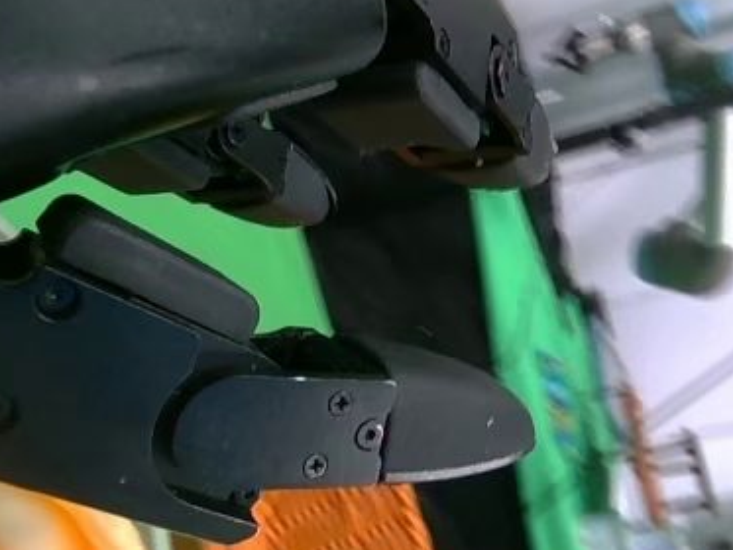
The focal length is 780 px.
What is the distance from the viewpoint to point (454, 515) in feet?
2.902

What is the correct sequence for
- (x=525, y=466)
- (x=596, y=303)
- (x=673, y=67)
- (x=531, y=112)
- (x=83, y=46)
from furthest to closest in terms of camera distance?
(x=596, y=303) > (x=673, y=67) > (x=525, y=466) > (x=531, y=112) > (x=83, y=46)

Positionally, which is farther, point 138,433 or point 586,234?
point 586,234

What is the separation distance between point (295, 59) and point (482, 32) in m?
0.054

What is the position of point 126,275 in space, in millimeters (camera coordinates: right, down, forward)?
(-28, 0, 90)

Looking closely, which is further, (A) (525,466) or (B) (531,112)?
(A) (525,466)

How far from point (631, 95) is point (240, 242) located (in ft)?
4.300

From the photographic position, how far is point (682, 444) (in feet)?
3.936

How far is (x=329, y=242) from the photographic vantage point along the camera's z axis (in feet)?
2.971

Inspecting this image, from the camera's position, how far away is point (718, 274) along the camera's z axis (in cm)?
142.6

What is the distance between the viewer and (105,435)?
9.0cm

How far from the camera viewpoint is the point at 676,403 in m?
1.984

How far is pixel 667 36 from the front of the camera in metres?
1.345

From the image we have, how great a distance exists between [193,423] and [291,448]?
15 millimetres

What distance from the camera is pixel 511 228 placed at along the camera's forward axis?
984 mm

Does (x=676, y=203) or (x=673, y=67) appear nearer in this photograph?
(x=673, y=67)

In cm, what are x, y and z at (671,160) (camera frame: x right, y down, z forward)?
(74.8, -28.2, 184.4)

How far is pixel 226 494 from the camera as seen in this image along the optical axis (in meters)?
0.103

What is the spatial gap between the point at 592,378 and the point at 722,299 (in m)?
0.727

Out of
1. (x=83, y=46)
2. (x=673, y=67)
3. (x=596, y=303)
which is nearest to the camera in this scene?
(x=83, y=46)

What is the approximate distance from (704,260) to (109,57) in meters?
1.520

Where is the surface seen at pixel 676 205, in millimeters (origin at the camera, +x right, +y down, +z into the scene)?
(776, -175, 1879)
